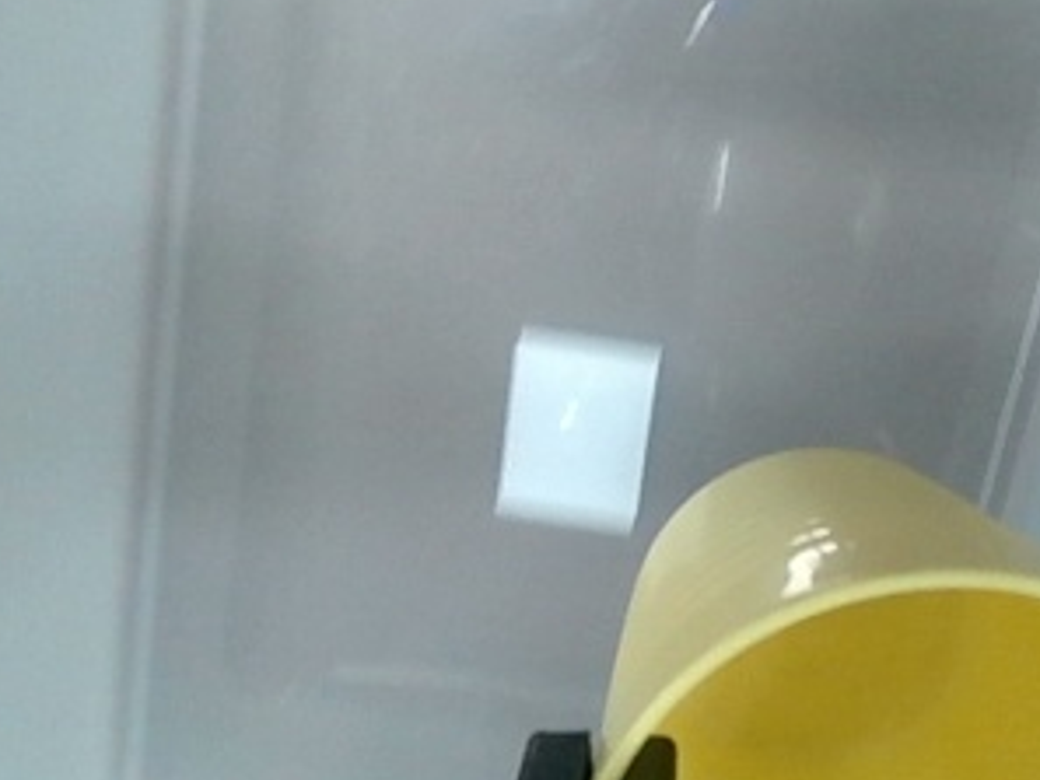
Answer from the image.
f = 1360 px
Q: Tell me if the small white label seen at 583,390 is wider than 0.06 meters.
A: nope
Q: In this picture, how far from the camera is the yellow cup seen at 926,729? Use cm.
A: Maybe 22.8 centimeters.
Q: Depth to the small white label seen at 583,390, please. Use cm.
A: Depth: 33.6 centimeters.
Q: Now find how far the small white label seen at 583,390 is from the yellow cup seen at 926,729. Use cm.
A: Close to 13.7 centimeters.
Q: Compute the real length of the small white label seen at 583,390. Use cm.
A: Looks like 4.8 centimeters.
